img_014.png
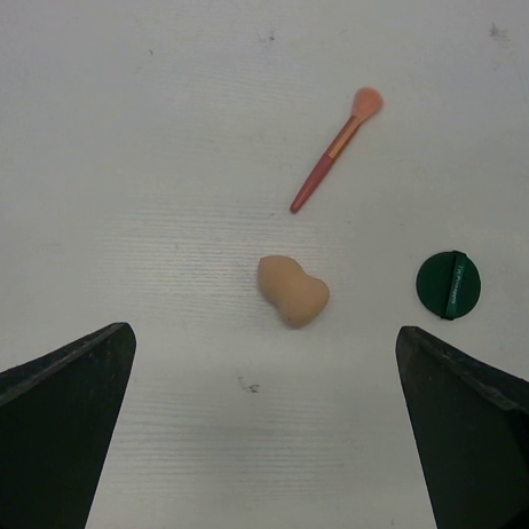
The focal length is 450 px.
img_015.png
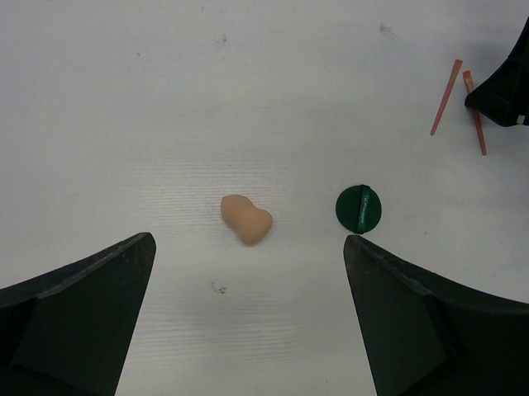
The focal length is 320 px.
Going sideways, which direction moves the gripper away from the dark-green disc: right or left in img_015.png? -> Left.
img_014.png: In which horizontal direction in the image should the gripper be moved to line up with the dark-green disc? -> Right.
